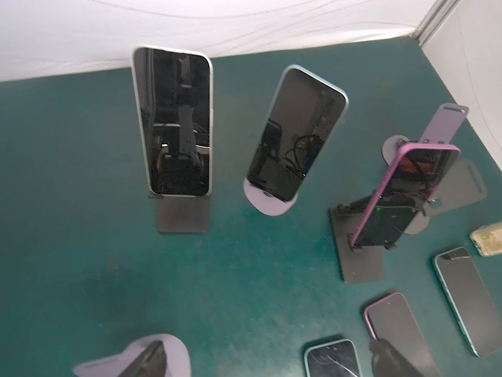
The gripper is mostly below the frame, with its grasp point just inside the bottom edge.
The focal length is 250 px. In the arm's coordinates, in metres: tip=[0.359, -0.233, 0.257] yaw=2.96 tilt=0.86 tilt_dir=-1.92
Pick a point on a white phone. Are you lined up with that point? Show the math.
White phone: at (174, 122)
Where the gripper would land if it went straight down: (228, 331)
Error right in the picture ~ -0.073 m
Error up in the picture ~ 0.193 m
Picture right, in the arm's axes = (cos(yaw), sin(yaw)) = (cos(2.96), sin(2.96)) = (-0.984, 0.181)
Picture up, in the arm's axes = (-sin(yaw), cos(yaw)) = (-0.181, -0.984)
Move = error right * picture right + error up * picture up = -0.073 * (-0.984, 0.181) + 0.193 * (-0.181, -0.984) = (0.037, -0.203) m
Target = tip + move = (0.359, -0.233) + (0.037, -0.203) = (0.396, -0.436) m
Length of the move = sqrt(0.037**2 + (-0.203)**2) = 0.206 m
Lined up (within 0.02 m)? 0.206 >= 0.02, so no
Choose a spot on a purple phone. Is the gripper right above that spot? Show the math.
Purple phone: at (402, 196)
Where the gripper would land if it went straight down: (228, 331)
Error right in the picture ~ 0.183 m
Error up in the picture ~ 0.133 m
Picture right, in the arm's axes = (cos(yaw), sin(yaw)) = (cos(2.96), sin(2.96)) = (-0.984, 0.181)
Picture up, in the arm's axes = (-sin(yaw), cos(yaw)) = (-0.181, -0.984)
Move = error right * picture right + error up * picture up = 0.183 * (-0.984, 0.181) + 0.133 * (-0.181, -0.984) = (-0.204, -0.098) m
Target = tip + move = (0.359, -0.233) + (-0.204, -0.098) = (0.155, -0.331) m
Length of the move = sqrt((-0.204)**2 + (-0.098)**2) = 0.226 m
Lined up (within 0.02 m)? 0.226 >= 0.02, so no
